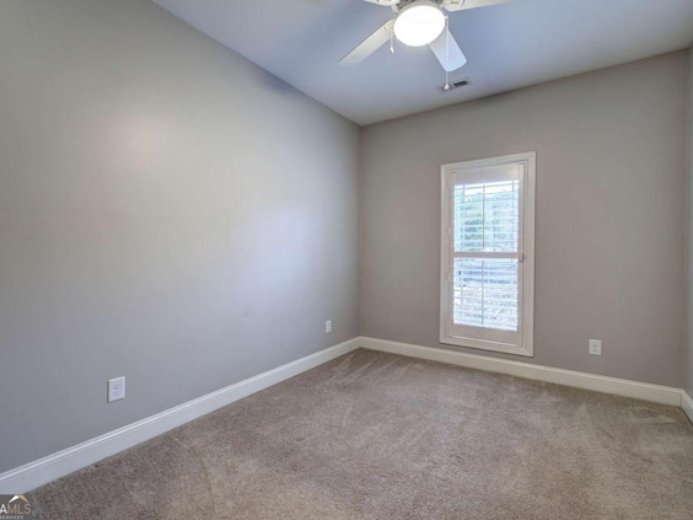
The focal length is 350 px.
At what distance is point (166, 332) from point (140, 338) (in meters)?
0.16

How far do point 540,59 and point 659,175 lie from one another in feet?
4.08

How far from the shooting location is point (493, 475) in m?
1.80

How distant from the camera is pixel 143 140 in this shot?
2120 millimetres

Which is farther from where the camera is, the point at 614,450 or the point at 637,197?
the point at 637,197

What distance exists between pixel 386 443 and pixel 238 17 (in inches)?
111

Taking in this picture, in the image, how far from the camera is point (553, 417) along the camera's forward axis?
241cm

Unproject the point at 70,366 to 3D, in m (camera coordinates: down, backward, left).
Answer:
(0.56, -1.84, 1.44)

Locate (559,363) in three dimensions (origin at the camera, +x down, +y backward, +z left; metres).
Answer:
(0.89, -3.01, -1.84)

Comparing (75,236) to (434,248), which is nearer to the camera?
(75,236)

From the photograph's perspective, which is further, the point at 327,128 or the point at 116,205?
the point at 327,128

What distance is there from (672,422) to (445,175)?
8.50ft

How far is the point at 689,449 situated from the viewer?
78.7 inches

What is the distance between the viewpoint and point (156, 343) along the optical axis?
7.25 ft

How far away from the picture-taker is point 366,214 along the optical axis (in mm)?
4131

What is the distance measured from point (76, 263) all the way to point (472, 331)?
3.16 metres

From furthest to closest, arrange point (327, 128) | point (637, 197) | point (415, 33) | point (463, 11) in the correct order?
1. point (327, 128)
2. point (637, 197)
3. point (463, 11)
4. point (415, 33)

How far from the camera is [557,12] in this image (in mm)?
2166

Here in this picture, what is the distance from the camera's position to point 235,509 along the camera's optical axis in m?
1.56

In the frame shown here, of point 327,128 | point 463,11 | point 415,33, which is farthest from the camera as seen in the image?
point 327,128

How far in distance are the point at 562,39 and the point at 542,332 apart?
2.28 m

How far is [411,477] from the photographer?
178 cm

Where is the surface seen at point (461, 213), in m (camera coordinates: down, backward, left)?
(-0.46, -3.48, -1.14)
